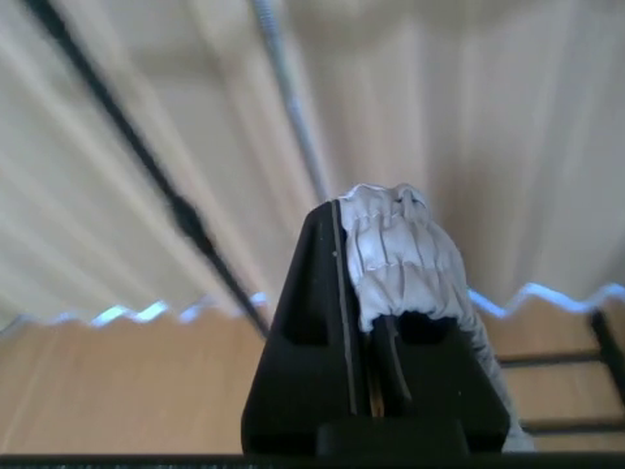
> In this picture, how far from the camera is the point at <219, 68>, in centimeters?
70.2
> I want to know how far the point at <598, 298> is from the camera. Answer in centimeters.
112.0
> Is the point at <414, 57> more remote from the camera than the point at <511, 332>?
No.
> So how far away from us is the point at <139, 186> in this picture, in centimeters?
88.8
